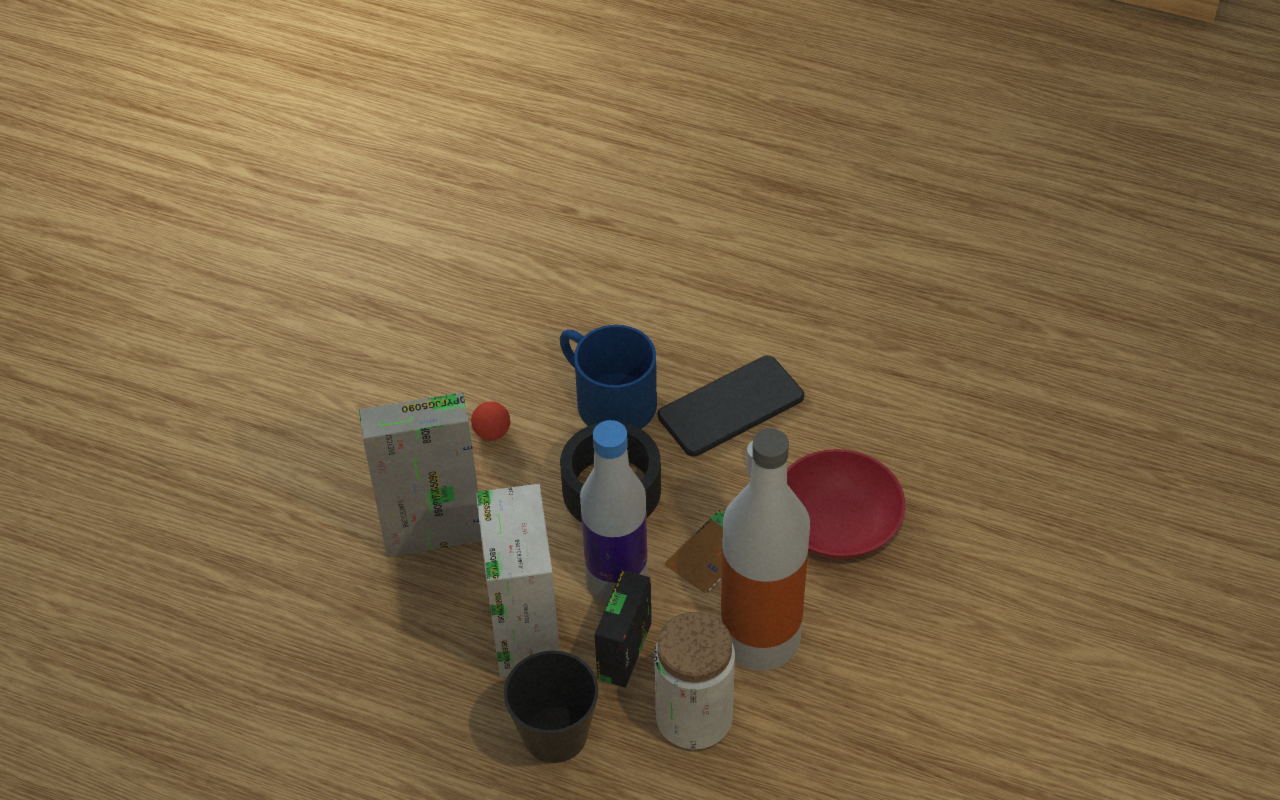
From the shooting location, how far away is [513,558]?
5.875ft

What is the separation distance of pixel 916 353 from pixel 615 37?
595 mm

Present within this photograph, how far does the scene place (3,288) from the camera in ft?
7.29

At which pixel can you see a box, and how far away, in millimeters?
(422,473), 1899 millimeters

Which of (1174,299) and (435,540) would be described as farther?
(1174,299)

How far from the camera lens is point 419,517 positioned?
1951mm

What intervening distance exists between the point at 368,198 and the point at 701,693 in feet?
2.62

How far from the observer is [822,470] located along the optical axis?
6.645ft

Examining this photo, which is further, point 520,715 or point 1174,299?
point 1174,299

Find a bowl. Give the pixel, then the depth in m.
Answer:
[847, 501], 2.019 m

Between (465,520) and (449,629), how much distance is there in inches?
4.22

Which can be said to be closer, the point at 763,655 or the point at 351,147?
the point at 763,655

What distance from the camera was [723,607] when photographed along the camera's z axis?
186.9cm

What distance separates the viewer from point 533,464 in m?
2.06

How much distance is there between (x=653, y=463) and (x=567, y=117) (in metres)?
0.55

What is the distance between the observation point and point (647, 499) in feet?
6.54

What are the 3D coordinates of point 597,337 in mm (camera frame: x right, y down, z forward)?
(-43, -64, 2074)

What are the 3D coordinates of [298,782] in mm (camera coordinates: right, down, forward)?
(-308, 345, 1840)

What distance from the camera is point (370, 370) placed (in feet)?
7.02
